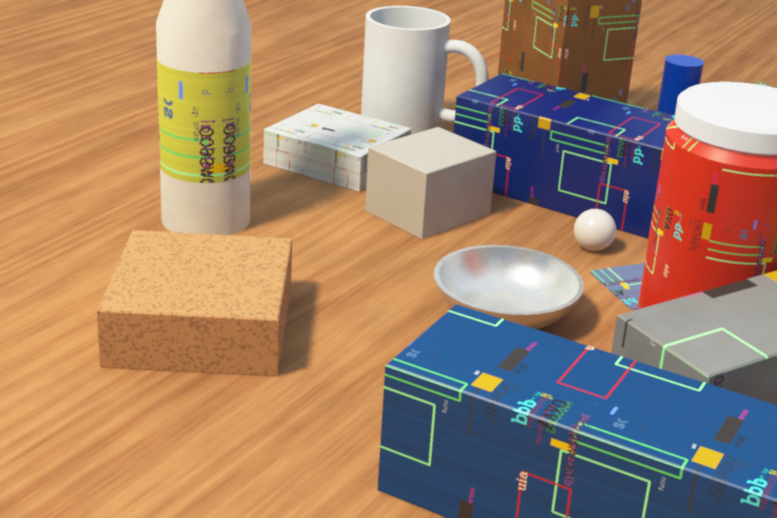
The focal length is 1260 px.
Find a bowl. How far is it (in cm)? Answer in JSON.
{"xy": [509, 283], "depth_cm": 79.2}
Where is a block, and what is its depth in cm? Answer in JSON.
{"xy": [430, 181], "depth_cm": 84.0}
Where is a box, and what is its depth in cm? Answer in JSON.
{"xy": [328, 144], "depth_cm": 92.6}
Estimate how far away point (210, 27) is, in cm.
77.9
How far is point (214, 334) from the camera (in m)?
0.680
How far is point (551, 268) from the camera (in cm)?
78.6
